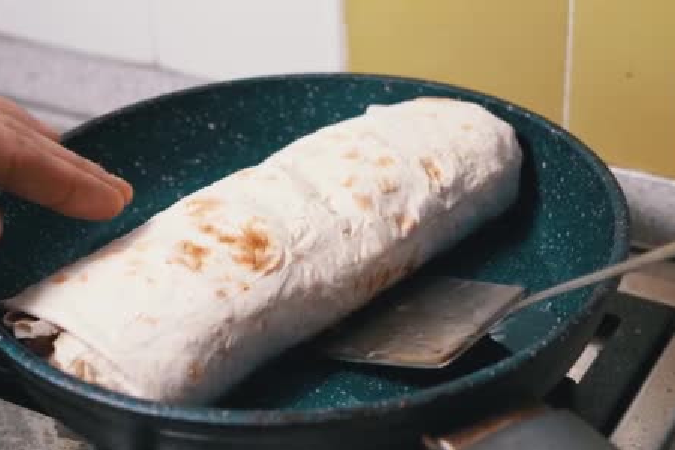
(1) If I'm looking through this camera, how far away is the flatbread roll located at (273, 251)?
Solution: The camera is 23 in from the flatbread roll located at (273, 251).
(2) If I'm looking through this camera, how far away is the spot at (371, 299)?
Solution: The camera is 24 in from the spot at (371, 299).
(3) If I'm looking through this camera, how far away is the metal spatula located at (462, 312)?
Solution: The camera is 24 in from the metal spatula located at (462, 312).
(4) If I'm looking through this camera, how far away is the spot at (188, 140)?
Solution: The camera is 28 in from the spot at (188, 140).
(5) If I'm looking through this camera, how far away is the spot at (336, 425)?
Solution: The camera is 20 in from the spot at (336, 425).
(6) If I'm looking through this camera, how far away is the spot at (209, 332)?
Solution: The camera is 22 in from the spot at (209, 332).
